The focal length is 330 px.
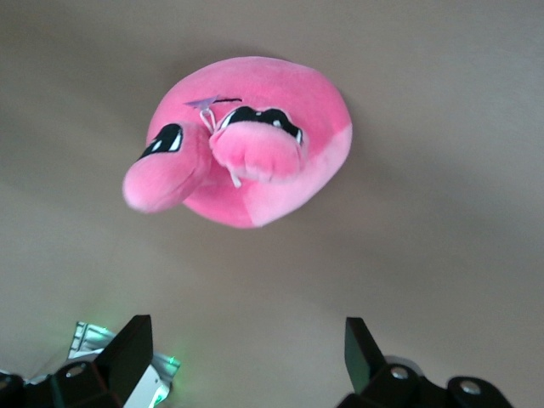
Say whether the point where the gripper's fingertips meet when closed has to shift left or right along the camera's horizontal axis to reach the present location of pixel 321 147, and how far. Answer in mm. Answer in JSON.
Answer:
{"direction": "right", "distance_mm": 47}

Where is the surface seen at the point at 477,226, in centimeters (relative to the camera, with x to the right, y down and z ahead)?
(24.5, 2.6, 39.4)

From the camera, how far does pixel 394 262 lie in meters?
0.43

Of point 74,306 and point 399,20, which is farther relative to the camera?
point 74,306

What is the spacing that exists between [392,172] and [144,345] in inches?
12.41

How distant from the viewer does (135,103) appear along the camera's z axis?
0.37 metres

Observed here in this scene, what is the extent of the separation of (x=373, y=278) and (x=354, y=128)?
0.21 metres

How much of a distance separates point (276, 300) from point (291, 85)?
34.2 centimetres

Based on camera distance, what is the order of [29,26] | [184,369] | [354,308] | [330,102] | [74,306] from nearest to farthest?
[330,102]
[29,26]
[354,308]
[74,306]
[184,369]

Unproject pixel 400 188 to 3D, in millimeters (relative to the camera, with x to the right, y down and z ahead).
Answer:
(147, -20, 382)

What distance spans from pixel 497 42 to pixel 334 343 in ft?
1.47

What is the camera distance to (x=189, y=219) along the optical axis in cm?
43.8

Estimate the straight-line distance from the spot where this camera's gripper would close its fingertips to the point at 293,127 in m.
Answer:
0.11

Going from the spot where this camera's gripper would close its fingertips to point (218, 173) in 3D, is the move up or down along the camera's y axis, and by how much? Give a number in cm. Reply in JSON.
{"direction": "up", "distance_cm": 8.0}

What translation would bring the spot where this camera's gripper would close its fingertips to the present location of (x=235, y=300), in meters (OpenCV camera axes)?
(-0.049, 0.086, 0.339)

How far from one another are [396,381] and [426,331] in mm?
453

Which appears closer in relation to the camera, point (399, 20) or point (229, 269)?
point (399, 20)

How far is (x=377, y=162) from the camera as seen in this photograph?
0.37 m

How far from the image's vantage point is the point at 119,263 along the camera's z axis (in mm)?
493

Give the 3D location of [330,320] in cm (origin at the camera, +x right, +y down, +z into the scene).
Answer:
(8.6, 17.6, 50.1)

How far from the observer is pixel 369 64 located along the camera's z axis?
0.32 m

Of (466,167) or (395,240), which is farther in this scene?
(395,240)

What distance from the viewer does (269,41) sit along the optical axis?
32.2 centimetres

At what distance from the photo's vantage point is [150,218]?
0.45m

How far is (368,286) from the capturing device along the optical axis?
460 mm

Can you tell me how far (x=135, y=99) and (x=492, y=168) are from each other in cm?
40.3

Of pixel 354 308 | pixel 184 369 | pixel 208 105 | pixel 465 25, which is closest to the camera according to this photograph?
pixel 208 105
